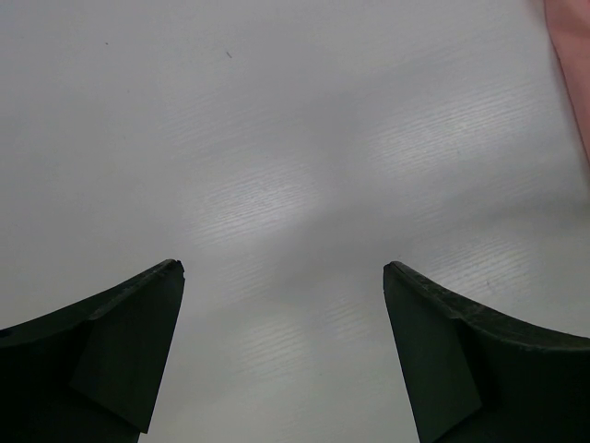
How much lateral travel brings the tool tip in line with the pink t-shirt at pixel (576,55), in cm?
right 24.1 centimetres
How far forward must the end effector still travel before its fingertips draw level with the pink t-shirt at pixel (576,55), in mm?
217 millimetres
